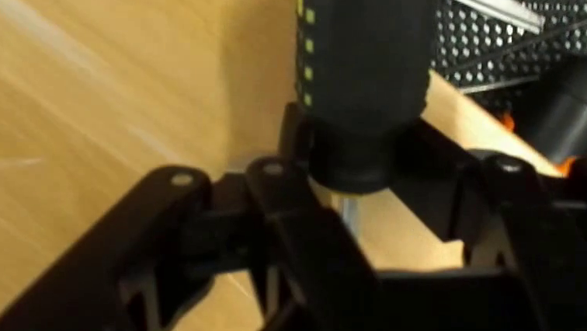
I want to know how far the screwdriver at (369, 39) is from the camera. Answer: about 5.2 inches
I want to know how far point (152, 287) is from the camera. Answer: about 4.0 inches
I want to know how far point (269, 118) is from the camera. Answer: about 6.6 inches
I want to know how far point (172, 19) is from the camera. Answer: about 6.1 inches
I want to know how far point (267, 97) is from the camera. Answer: about 6.5 inches
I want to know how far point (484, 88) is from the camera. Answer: about 14.5 inches
